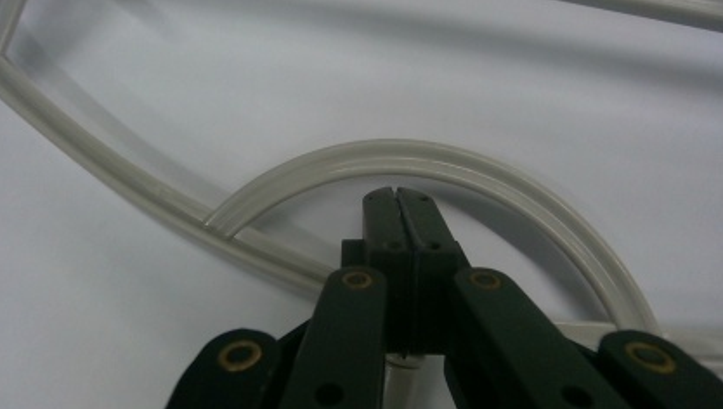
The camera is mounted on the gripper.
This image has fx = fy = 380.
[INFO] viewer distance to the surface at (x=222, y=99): 126 millimetres.
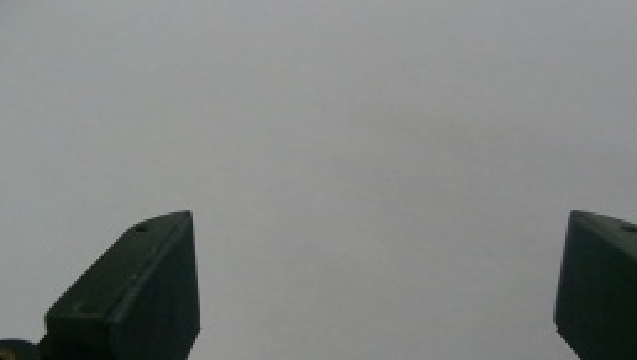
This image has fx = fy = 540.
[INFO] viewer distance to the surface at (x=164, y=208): 220 millimetres.
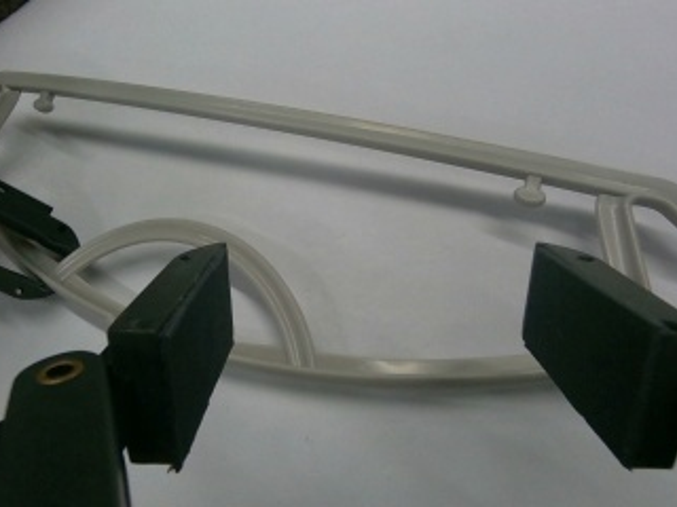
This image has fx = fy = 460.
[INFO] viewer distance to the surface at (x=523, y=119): 194 millimetres.
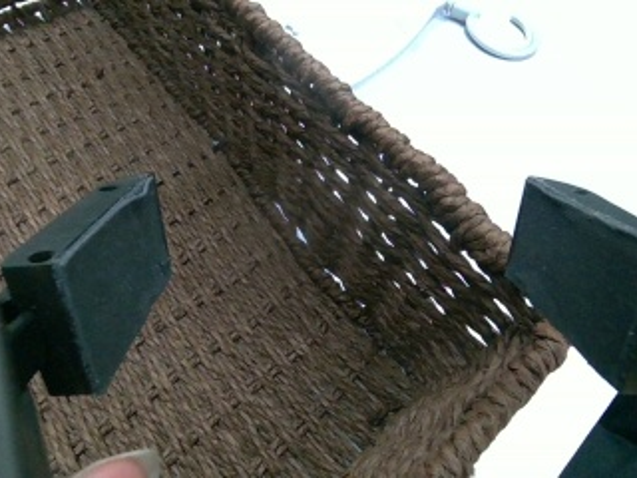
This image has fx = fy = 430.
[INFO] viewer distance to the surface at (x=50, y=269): 63 millimetres.
